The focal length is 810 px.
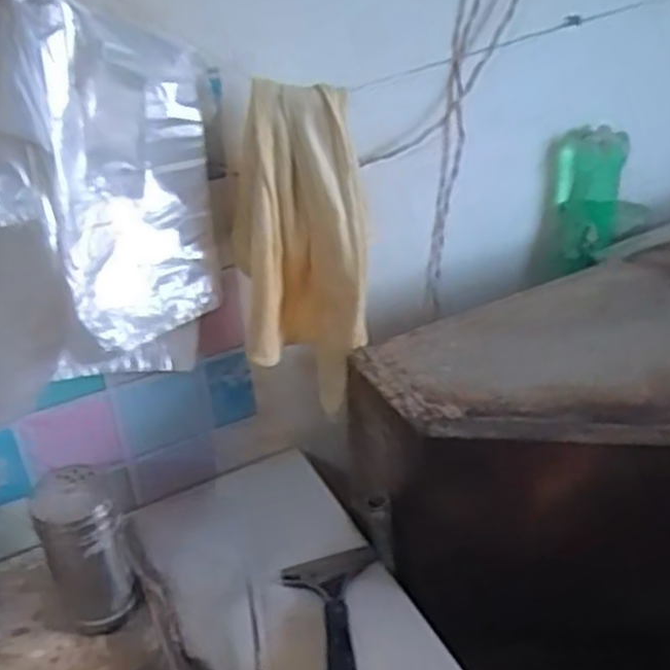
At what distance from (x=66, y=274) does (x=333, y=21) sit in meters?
0.434

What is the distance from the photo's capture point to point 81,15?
0.664 metres

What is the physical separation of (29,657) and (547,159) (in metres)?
0.801

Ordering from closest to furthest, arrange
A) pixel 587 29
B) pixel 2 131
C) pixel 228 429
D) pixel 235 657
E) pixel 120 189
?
pixel 2 131 → pixel 120 189 → pixel 235 657 → pixel 587 29 → pixel 228 429

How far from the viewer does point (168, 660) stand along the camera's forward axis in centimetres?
78.2

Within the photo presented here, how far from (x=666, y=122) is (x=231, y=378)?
2.200ft

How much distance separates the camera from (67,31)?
2.121ft

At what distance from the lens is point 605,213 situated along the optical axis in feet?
3.377

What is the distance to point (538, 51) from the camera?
85.5 cm

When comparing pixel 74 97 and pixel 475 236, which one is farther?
pixel 475 236

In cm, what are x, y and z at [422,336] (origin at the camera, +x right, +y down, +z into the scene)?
(9.1, 0.1, 83.3)

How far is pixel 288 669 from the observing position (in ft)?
2.501

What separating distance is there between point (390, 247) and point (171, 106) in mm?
338

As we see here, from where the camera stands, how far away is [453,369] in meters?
0.792

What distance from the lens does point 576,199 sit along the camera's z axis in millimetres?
1030

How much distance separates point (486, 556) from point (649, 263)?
1.280 feet

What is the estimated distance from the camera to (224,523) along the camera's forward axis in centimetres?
94.3

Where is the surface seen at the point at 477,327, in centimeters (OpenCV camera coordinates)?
(14.5, -0.7, 82.2)

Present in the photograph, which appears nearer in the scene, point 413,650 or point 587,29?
point 413,650

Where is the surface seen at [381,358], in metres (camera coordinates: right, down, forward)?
(0.047, 0.024, 0.811)

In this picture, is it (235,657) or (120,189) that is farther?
(235,657)

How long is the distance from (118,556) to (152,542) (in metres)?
0.121

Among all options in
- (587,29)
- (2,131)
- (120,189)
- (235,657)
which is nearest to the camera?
(2,131)
